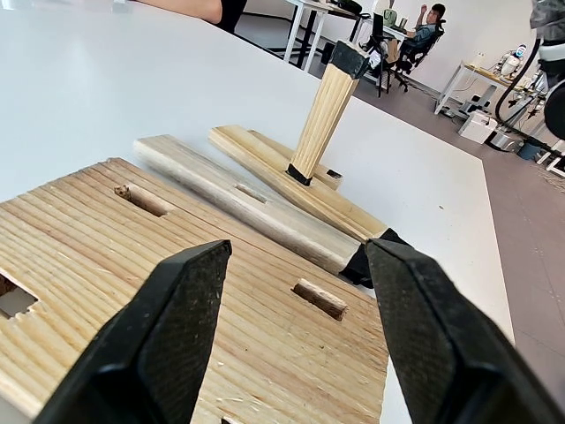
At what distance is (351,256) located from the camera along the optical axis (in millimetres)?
214

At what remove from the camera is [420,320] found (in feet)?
0.20

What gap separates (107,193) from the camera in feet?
0.60

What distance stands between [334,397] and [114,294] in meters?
0.12

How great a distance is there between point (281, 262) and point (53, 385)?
0.13m

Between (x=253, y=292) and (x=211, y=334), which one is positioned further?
(x=253, y=292)

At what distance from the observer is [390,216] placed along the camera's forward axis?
13.16 inches

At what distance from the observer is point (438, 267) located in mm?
68

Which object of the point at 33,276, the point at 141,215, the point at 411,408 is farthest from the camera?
the point at 141,215

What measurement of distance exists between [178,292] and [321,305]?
0.14 m

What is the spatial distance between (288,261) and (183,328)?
0.429 ft

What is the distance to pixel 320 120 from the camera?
9.35 inches

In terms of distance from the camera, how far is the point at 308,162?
0.855 feet

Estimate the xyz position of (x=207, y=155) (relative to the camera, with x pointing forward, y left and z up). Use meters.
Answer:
(0.301, 0.093, 0.084)

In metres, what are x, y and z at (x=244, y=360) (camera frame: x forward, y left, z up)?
(0.132, 0.023, -0.065)

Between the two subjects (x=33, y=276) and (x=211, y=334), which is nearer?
(x=211, y=334)

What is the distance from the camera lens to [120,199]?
18.2 cm

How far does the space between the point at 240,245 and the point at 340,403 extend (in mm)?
111

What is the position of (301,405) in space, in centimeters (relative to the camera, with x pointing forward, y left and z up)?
(12.6, -0.5, -8.3)

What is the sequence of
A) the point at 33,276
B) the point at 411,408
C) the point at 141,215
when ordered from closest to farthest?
1. the point at 411,408
2. the point at 33,276
3. the point at 141,215

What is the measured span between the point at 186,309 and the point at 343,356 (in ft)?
0.37

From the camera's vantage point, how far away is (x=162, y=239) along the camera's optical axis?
0.17 meters

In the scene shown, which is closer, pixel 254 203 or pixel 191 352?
pixel 191 352
